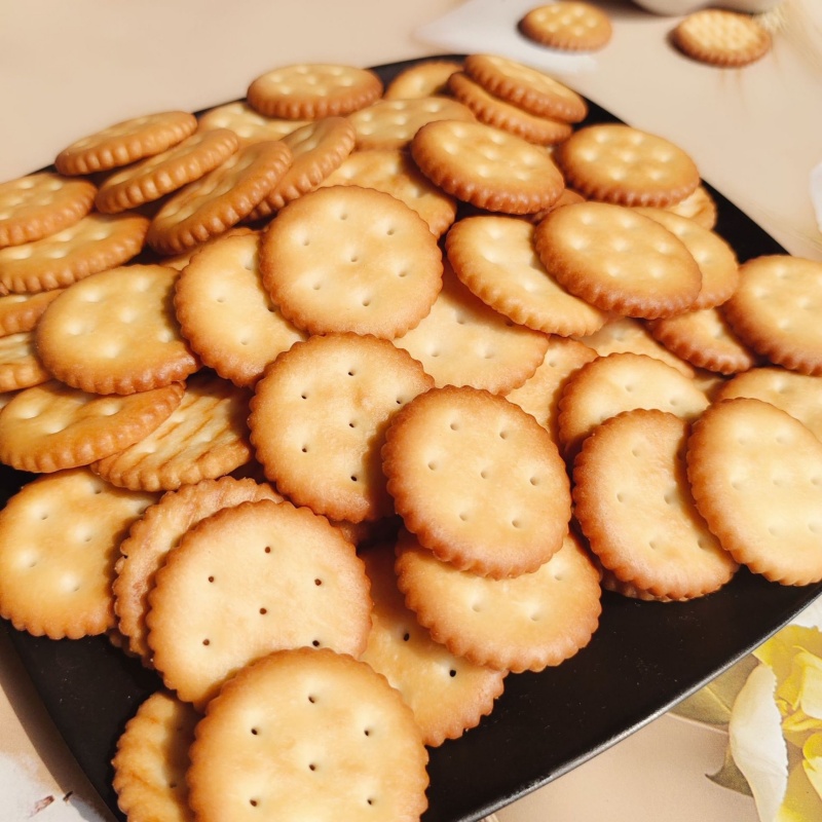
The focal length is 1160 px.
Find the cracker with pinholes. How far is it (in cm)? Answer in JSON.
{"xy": [253, 594], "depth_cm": 24.3}
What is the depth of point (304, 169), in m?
0.302
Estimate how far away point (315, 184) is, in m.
0.303
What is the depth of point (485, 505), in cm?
25.1
